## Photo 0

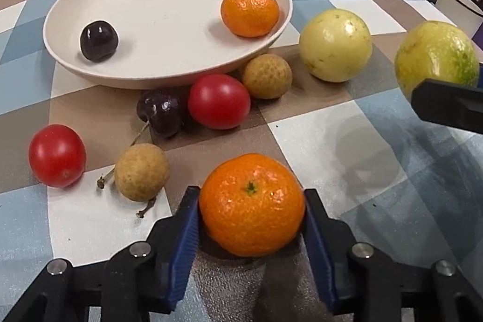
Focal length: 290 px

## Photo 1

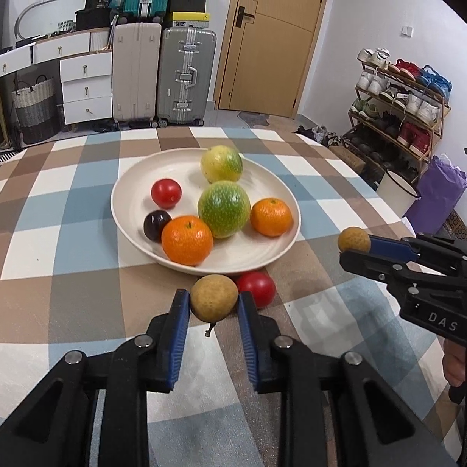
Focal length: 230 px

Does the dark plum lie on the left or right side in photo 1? Left
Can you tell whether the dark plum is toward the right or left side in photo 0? Left
